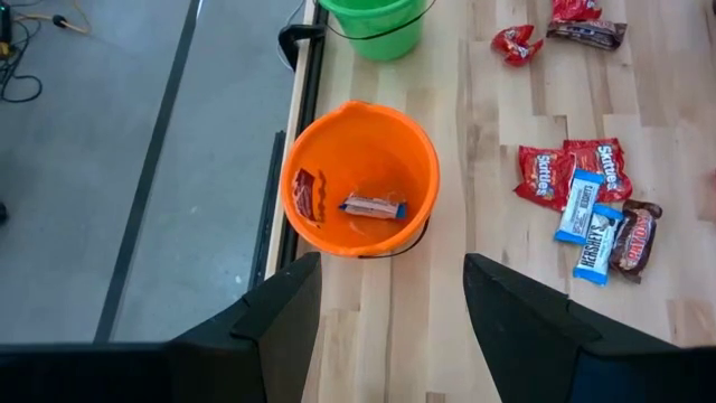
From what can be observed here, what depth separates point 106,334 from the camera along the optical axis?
4.877 ft

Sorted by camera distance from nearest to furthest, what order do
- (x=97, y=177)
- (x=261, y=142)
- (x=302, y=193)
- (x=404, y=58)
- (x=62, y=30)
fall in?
(x=302, y=193) < (x=404, y=58) < (x=261, y=142) < (x=97, y=177) < (x=62, y=30)

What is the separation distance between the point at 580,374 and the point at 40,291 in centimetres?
217.4

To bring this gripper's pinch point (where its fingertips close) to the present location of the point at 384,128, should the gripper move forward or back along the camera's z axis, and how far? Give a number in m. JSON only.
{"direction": "forward", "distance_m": 0.305}

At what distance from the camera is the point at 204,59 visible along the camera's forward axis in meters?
1.80

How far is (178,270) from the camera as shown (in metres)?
1.50

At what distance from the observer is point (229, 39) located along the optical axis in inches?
71.02

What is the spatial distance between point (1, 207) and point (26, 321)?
606 millimetres

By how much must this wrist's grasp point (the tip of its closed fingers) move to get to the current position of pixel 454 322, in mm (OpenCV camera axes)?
(105, 126, 336)

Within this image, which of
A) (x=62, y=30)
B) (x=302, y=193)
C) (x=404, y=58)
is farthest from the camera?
(x=62, y=30)

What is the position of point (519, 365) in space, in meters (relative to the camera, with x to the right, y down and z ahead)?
(0.034, 0.034, 0.077)

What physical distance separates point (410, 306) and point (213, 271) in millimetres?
1212

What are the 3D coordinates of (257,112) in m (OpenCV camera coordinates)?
(-0.469, -0.420, 1.643)

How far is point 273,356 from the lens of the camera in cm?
6.5

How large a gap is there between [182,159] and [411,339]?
153.7 centimetres

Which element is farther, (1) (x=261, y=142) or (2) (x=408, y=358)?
(1) (x=261, y=142)

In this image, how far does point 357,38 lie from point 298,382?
0.50m

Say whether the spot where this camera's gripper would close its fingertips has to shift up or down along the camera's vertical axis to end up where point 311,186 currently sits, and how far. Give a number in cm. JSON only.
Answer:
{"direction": "up", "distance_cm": 4.2}

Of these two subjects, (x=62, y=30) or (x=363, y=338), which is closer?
(x=363, y=338)

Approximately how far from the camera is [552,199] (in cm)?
45.2

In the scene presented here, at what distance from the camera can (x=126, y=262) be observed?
156.3 centimetres

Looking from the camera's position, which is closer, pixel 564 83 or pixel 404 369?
pixel 404 369

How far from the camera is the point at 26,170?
1.83m

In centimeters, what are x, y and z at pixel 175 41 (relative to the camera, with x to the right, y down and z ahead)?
(-97.3, -85.3, 187.8)

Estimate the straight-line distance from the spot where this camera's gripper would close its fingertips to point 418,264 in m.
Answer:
0.38

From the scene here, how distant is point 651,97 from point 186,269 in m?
1.56

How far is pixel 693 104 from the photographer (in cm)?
46.1
